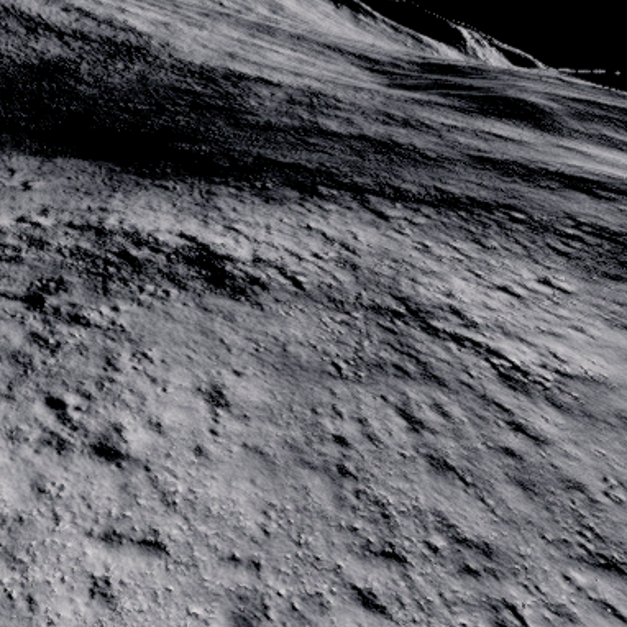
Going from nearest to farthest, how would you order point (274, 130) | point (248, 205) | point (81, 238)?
point (81, 238), point (248, 205), point (274, 130)

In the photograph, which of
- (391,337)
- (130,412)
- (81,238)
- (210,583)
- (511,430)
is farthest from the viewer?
(81,238)

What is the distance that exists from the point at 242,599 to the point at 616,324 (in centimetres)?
1936

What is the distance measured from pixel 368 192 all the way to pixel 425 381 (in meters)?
23.6

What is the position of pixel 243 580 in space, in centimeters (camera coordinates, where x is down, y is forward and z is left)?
(428, 839, 111)

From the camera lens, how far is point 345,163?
142 ft

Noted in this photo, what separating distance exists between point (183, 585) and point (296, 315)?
36.1 ft

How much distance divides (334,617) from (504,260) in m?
22.6

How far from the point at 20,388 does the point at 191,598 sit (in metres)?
7.34

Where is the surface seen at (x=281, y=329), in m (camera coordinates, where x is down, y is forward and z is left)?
(0.51, 17.19, 1.04)

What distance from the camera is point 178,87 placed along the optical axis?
61718 mm

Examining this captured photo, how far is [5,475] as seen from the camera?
32.3 feet

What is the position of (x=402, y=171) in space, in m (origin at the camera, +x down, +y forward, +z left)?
(-11.58, 42.95, -7.33)

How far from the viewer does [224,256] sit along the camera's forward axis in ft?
76.3

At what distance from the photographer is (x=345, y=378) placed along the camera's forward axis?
48.4 ft

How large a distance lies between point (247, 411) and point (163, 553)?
450 centimetres

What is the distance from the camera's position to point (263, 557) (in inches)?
348

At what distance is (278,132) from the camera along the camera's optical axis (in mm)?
50227

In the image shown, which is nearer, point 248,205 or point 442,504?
point 442,504

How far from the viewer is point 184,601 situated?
311 inches

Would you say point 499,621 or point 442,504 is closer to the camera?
point 499,621

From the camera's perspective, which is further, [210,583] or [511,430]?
[511,430]

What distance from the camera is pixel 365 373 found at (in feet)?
49.7
